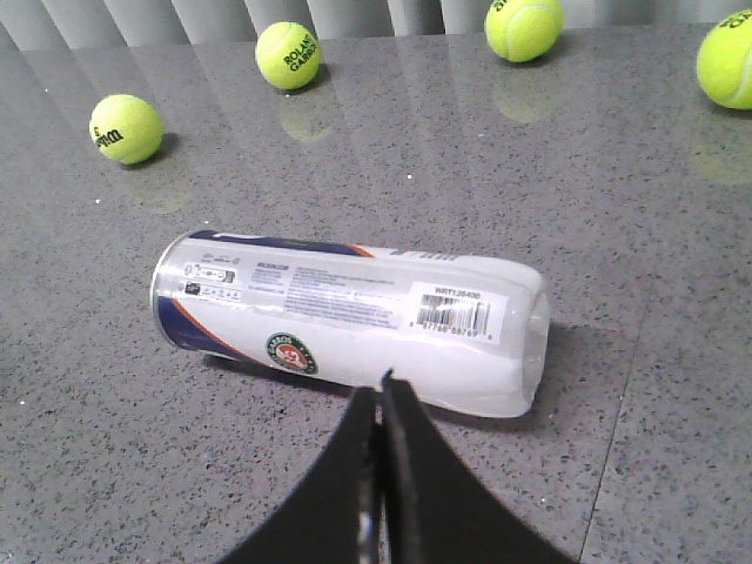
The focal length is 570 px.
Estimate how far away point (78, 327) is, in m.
0.41
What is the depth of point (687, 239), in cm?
32.2
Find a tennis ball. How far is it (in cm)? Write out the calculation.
Position in the image: (523, 28)
Edge pixels: (485, 31), (561, 31)
Apparent size = 561 - 485 = 76 px
Physical size ≈ 6.4 cm
Distance = focal length × physical size / apparent size = 570 × 6.4 / 76 = 48.0 cm
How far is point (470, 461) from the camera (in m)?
0.26
